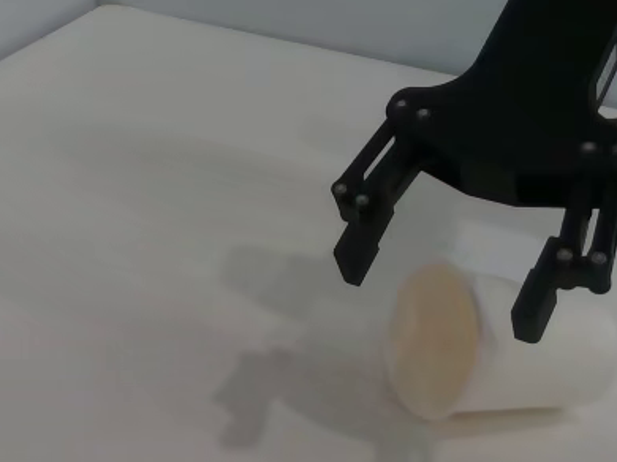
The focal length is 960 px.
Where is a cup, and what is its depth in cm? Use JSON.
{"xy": [526, 363], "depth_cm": 42.1}
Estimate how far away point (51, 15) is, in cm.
85.1
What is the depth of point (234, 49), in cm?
87.2
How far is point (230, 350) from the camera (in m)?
0.474
